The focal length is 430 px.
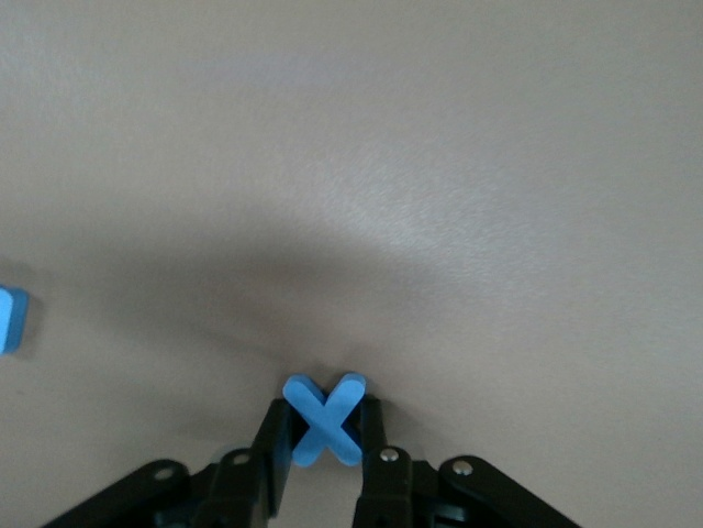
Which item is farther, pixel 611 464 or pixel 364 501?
pixel 611 464

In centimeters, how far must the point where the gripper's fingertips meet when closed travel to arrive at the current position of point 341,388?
2.5

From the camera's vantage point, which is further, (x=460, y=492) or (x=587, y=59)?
(x=587, y=59)

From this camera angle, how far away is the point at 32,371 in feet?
0.49

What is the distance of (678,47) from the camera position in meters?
0.15

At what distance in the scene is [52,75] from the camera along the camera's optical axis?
14.3 cm

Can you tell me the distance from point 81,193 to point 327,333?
99 mm

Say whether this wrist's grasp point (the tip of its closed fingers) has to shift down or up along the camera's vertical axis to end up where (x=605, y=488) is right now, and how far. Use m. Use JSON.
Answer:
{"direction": "down", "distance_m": 0.025}

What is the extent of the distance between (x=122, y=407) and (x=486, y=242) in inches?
5.64

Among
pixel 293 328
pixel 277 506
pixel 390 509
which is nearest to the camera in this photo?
pixel 390 509

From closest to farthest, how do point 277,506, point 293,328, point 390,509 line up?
point 390,509 → point 277,506 → point 293,328

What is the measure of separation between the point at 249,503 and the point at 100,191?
0.12 m

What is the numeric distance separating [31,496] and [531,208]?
20.7cm

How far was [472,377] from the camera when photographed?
0.16 metres

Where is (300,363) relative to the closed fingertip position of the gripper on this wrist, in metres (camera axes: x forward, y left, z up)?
(-0.011, 0.009, 0.025)

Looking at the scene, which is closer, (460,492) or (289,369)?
(460,492)

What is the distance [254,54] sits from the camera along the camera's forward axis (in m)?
0.15

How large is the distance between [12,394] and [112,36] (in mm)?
129

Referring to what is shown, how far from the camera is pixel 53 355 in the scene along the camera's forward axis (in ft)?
0.49

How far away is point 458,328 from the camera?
15.4 cm

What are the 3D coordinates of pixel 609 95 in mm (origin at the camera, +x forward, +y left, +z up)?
(151, -91, 61)

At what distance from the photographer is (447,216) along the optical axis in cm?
15.2

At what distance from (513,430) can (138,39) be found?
0.19m

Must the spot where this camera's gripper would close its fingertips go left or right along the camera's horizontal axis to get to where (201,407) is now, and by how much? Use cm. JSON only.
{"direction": "left", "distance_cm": 4.4}

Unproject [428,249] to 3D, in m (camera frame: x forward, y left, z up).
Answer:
(0.152, -0.027, 0.006)

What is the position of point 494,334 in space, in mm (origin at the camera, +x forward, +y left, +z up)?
(155, -51, -25)

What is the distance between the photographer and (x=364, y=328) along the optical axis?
153 mm
